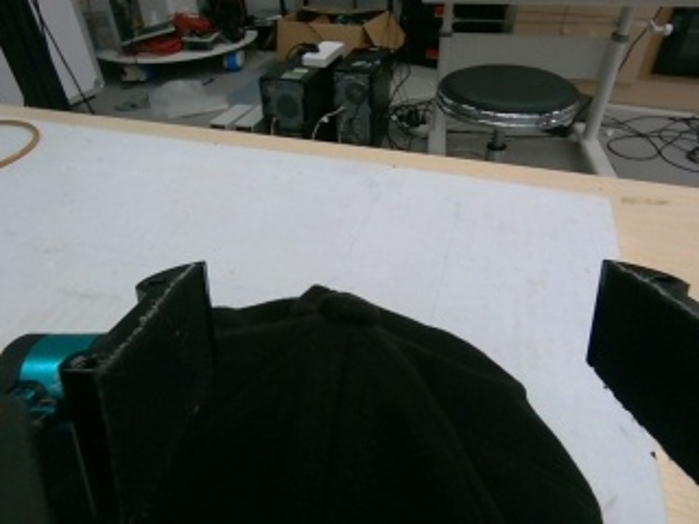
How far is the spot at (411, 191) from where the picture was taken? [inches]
16.9 inches.
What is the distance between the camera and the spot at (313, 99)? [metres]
1.669 metres.
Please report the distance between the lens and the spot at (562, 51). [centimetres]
169.0 centimetres.
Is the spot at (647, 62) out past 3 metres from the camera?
No.
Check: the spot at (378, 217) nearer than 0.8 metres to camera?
Yes.
